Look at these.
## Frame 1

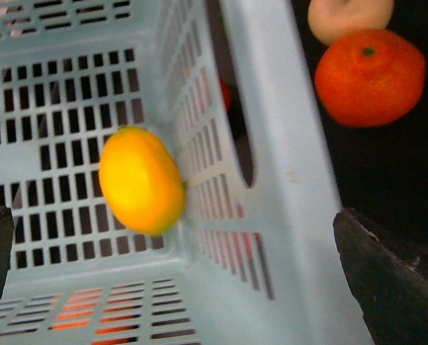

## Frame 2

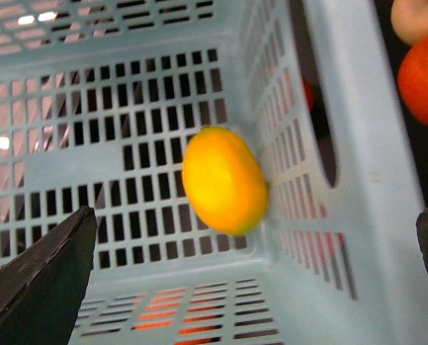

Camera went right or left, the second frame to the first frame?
right
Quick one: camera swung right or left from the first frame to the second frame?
left
